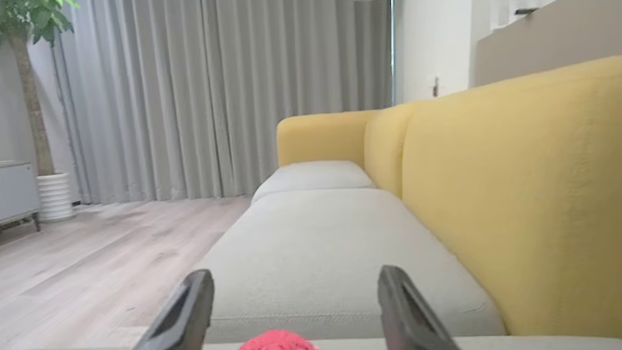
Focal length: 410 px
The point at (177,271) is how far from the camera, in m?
~1.776 m

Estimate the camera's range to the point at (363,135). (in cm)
~282.4 cm

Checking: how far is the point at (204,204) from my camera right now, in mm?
~3458 mm

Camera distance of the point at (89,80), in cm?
~374.0 cm

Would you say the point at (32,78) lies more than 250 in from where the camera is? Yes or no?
no

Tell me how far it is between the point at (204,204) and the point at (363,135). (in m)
~1.490 m

